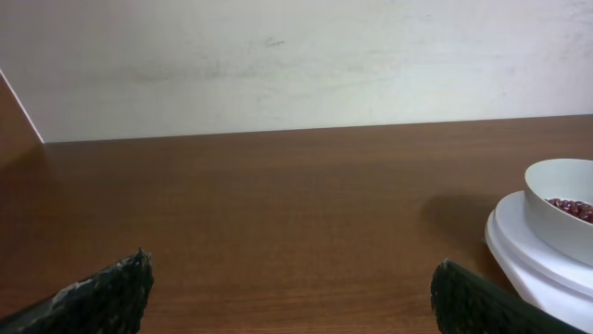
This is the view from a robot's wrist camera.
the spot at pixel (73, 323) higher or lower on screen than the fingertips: Lower.
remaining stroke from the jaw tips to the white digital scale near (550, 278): 115 mm.
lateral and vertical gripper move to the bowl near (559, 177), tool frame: Right 271 mm / down 72 mm.
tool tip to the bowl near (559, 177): 345 mm.
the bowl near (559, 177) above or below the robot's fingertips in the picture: Above.
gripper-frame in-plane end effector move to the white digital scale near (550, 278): Right 216 mm / down 123 mm.
